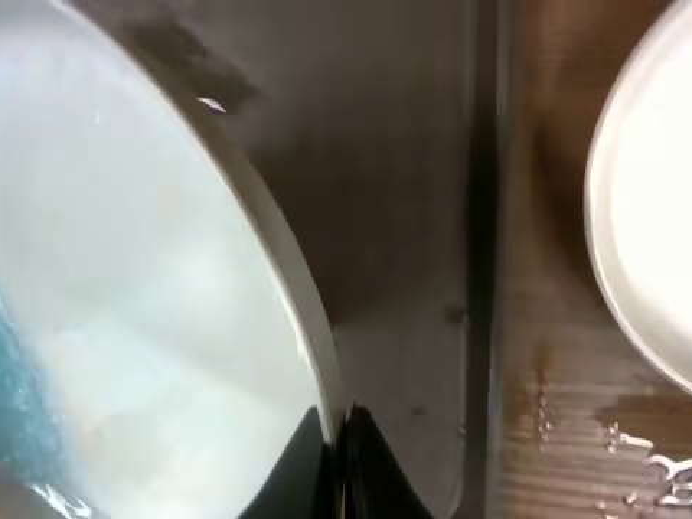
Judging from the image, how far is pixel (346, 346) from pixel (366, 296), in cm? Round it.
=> approx. 3 centimeters
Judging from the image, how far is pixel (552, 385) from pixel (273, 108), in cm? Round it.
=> approx. 18 centimeters
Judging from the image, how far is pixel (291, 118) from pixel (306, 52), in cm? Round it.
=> approx. 3 centimeters
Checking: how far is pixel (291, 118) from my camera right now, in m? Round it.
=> approx. 0.21 meters
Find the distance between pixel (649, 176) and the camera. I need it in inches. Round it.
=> approx. 7 inches
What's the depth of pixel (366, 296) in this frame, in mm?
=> approx. 222 millimeters
